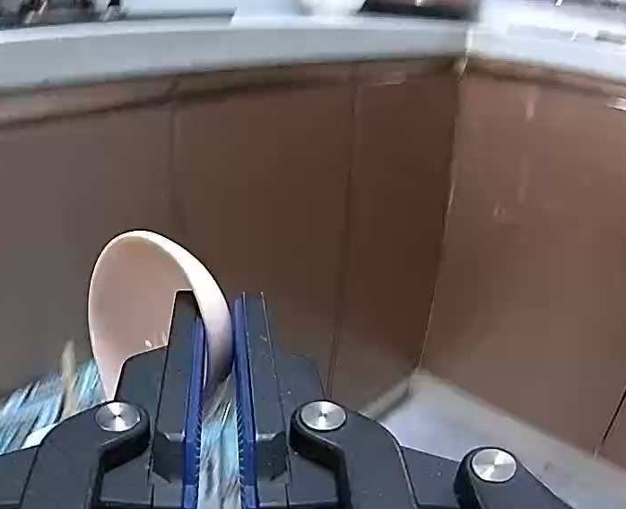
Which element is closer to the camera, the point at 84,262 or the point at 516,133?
the point at 84,262

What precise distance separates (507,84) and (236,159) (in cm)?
54.5

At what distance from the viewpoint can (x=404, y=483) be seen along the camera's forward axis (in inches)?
2.73

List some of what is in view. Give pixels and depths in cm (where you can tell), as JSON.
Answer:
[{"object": "white counter", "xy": [117, 49], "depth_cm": 44.3}, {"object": "beige spoon", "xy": [148, 301]}]

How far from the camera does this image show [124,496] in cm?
6.8

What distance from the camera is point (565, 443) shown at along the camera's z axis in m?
0.981

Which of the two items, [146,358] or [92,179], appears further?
[92,179]

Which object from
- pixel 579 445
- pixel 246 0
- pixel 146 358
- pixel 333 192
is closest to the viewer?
pixel 146 358

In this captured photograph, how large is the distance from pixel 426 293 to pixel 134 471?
104.6 centimetres

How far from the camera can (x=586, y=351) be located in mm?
917

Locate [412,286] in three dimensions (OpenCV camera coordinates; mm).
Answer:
(188, 63, 1032)

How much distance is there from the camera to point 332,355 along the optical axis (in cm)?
90.4

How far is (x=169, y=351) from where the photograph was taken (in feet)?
0.330

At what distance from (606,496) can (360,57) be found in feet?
3.137

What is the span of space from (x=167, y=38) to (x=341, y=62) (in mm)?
272

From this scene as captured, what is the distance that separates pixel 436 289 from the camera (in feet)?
3.646

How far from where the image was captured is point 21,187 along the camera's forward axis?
42.7 centimetres

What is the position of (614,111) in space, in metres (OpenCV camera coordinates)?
(0.495, -0.203, 0.777)
